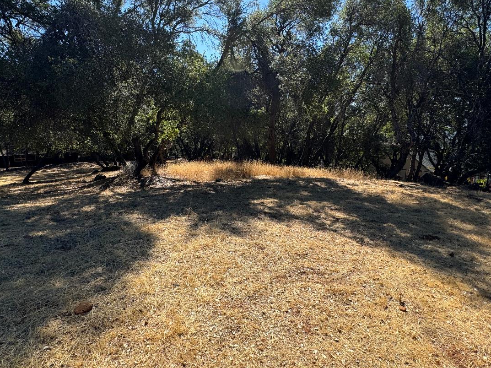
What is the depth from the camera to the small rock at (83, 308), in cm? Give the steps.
Edges: (73, 309), (92, 308)
Physical size parallel to the image plane ≈ 15.9 cm
Size in the image = √((92 - 73)² + (309 - 308)²) = 19 px
Focal length ≈ 270 px
Depth = focal length · physical size / size in the image = 270 · 15.9 / 19 = 225.9 cm
